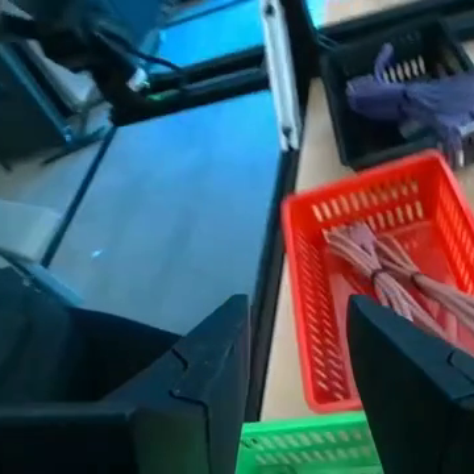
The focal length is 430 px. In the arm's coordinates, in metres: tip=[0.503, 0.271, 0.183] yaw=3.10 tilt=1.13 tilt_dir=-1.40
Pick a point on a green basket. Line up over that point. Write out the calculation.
Green basket: pixel (317, 445)
Going straight down, the gripper lands at: (419, 472)
Offset right in the image ≈ -0.045 m
Offset up in the image ≈ 0.010 m
Image right, in the arm's axes = (cos(yaw), sin(yaw)) = (cos(3.10), sin(3.10)) = (-0.999, 0.042)
Image up, in the arm's axes = (-sin(yaw), cos(yaw)) = (-0.042, -0.999)
Move = offset right * image right + offset up * image up = -0.045 * (-0.999, 0.042) + 0.010 * (-0.042, -0.999) = (0.045, -0.012) m
Goal = tip + move = (0.503, 0.271) + (0.045, -0.012) = (0.548, 0.259) m
Distance to move = sqrt(0.045^2 + (-0.012)^2) = 0.047 m
Lined up before the move (within 0.02 m)? 0.047 >= 0.02, so no
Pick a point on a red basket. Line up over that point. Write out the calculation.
Red basket: pixel (403, 196)
Going straight down, the gripper lands at: (419, 472)
Offset right in the image ≈ 0.034 m (measured parallel to the ground, though from here the point appears left of the landing spot)
Offset up in the image ≈ 0.168 m
Image right, in the arm's axes = (cos(yaw), sin(yaw)) = (cos(3.10), sin(3.10)) = (-0.999, 0.042)
Image up, in the arm's axes = (-sin(yaw), cos(yaw)) = (-0.042, -0.999)
Move = offset right * image right + offset up * image up = 0.034 * (-0.999, 0.042) + 0.168 * (-0.042, -0.999) = (-0.041, -0.166) m
Goal = tip + move = (0.503, 0.271) + (-0.041, -0.166) = (0.462, 0.105) m
Distance to move = sqrt((-0.041)^2 + (-0.166)^2) = 0.171 m
Lined up before the move (within 0.02 m)? 0.171 >= 0.02, so no
